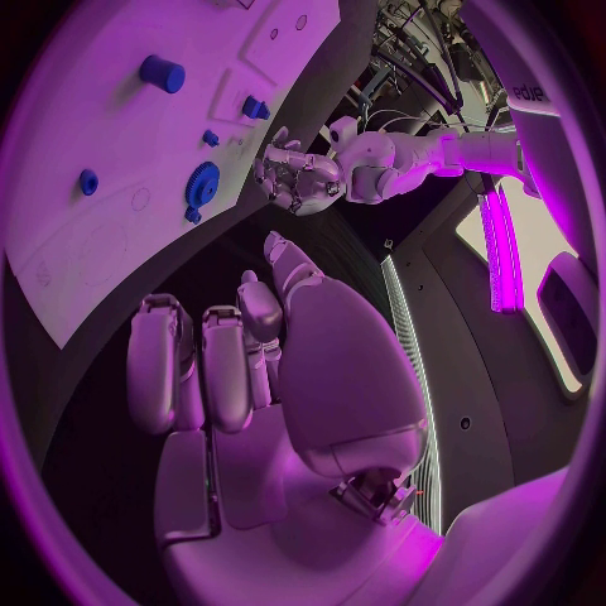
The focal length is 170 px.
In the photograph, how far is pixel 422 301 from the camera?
5.675ft

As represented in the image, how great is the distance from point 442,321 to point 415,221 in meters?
1.692

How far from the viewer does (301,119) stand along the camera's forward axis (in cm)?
34.0

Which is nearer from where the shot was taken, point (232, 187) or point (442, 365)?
point (232, 187)

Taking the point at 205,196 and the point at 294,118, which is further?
the point at 294,118

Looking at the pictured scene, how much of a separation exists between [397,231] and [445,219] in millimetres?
895

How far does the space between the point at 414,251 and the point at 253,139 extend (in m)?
2.708

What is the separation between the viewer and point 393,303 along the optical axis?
2159 mm

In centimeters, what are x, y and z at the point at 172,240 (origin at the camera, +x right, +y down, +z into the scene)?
(-20.0, -8.0, 22.0)

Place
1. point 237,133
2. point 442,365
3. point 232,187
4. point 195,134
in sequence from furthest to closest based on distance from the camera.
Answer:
1. point 442,365
2. point 232,187
3. point 237,133
4. point 195,134

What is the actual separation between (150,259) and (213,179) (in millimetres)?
135

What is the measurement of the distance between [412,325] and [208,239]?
81.36 inches

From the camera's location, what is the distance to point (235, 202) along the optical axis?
362 millimetres

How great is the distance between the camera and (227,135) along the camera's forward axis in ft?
0.604

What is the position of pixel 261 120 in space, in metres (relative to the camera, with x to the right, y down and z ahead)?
(-0.059, -0.239, 0.213)

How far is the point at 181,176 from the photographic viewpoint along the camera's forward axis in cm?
15.8

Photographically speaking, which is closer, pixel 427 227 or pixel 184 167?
pixel 184 167

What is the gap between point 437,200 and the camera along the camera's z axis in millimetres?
2052

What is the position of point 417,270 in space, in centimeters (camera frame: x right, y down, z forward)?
(164.2, -36.0, 200.2)

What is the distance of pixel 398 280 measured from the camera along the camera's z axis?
222.5 centimetres

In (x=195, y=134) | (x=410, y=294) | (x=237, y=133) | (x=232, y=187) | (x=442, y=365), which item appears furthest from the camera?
(x=410, y=294)

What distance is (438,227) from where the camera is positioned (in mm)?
1943

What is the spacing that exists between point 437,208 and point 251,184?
3137 millimetres
